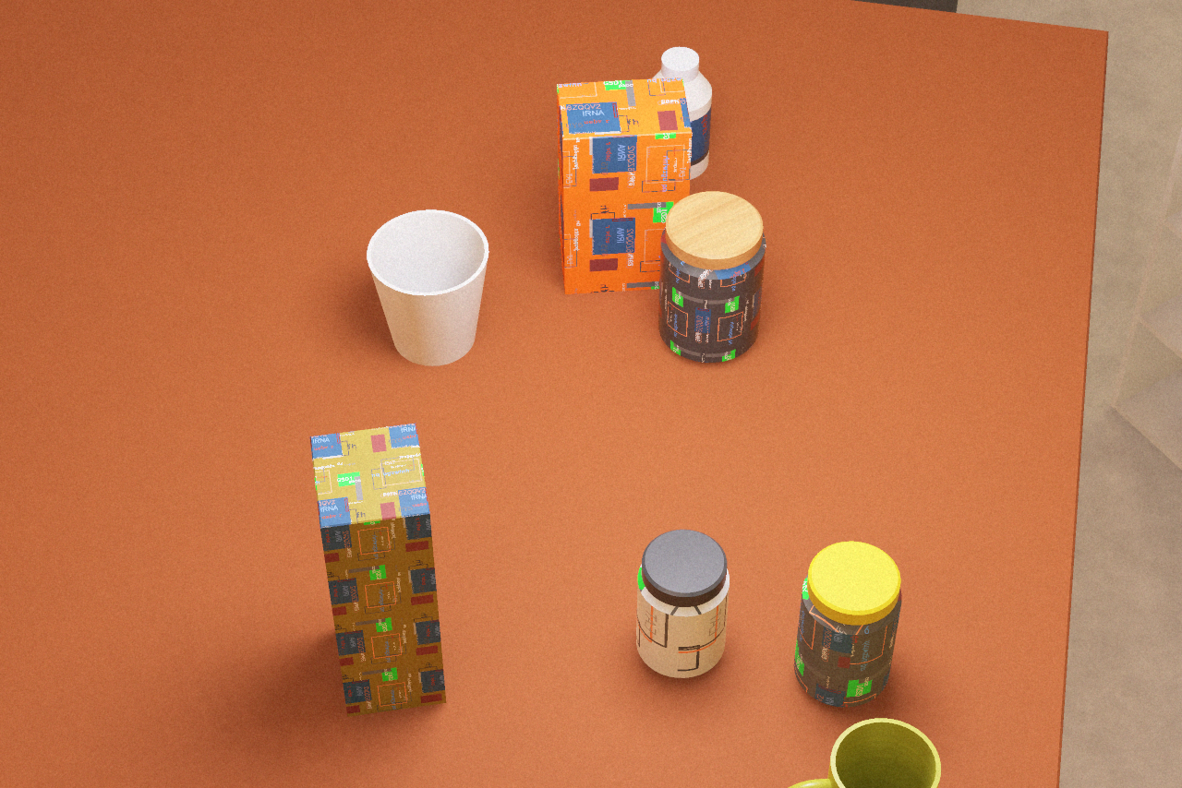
Depth reading at the box located at (379, 567), in m? Use a full sentence. Answer: The box located at (379, 567) has a depth from the camera of 1.40 meters.
Please estimate how far the jar located at (682, 603) lies from the box located at (379, 567). In m, please. Use a full sentence. Answer: The distance from the jar located at (682, 603) to the box located at (379, 567) is 0.21 meters.
How far off is the jar located at (682, 603) from whoever took this picture, in m? Use a full sentence. Answer: The distance from the camera to the jar located at (682, 603) comes out to 1.47 meters.
